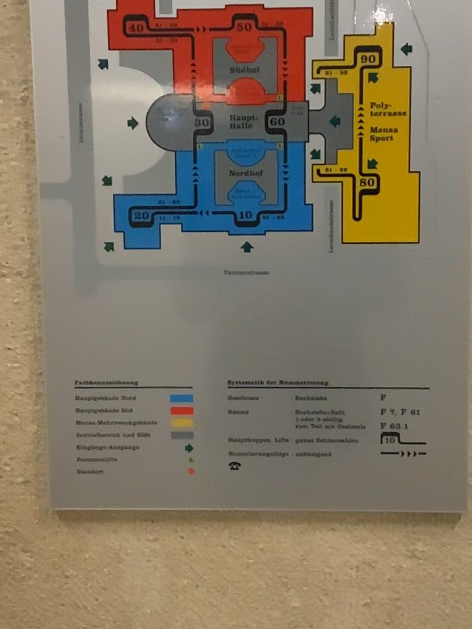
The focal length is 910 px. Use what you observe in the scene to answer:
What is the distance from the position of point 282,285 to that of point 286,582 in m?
0.31

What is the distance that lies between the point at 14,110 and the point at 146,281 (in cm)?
21

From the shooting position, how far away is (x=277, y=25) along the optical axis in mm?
834

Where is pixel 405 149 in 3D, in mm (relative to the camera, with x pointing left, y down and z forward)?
(-162, -157, 850)

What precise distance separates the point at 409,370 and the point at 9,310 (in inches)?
15.9

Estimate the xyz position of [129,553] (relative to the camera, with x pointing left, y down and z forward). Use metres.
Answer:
(0.11, 0.25, 0.97)

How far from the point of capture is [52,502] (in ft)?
3.12

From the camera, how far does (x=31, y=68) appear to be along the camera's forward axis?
86 centimetres

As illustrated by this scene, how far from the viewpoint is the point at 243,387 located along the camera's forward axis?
2.98 feet

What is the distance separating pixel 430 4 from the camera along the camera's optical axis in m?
0.82

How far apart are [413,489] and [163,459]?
25 cm

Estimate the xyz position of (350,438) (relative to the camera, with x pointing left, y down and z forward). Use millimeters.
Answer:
(-114, 123, 911)

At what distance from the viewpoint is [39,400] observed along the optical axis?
0.93m

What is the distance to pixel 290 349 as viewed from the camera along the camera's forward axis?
2.94ft

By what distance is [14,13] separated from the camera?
860 mm

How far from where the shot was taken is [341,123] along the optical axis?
0.85 metres
